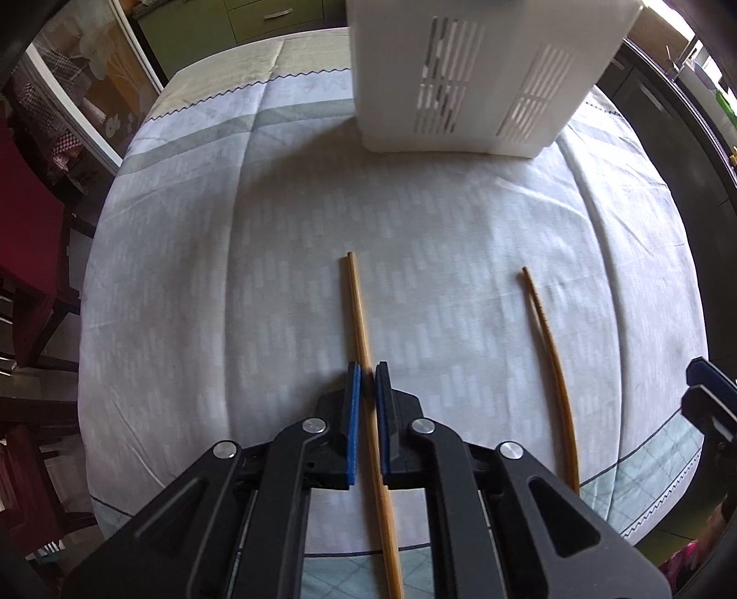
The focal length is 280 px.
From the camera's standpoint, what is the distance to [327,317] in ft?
0.441

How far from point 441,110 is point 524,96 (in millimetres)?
49

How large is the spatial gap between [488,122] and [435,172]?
0.047m

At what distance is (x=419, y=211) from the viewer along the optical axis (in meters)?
0.148

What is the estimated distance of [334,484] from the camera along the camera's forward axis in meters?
0.065

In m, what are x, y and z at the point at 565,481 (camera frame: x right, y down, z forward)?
(0.117, 0.105, 0.110)

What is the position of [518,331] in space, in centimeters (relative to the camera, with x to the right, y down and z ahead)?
(8.0, 1.6, 13.2)

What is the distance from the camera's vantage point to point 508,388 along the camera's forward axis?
12.6 centimetres

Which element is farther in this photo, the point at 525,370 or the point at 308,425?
the point at 525,370

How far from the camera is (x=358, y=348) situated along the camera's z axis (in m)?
0.131

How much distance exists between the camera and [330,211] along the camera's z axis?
0.485 feet

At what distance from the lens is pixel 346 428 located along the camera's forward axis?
7.8cm

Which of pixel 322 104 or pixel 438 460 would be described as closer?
pixel 438 460

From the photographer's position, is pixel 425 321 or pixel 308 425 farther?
pixel 425 321

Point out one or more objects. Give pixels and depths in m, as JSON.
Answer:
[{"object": "cloth", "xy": [194, 258], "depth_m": 0.142}, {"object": "white bin", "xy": [479, 79], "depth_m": 0.097}]

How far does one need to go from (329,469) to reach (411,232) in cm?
11.8

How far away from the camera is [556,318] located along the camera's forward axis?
134mm

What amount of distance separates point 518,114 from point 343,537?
247 mm
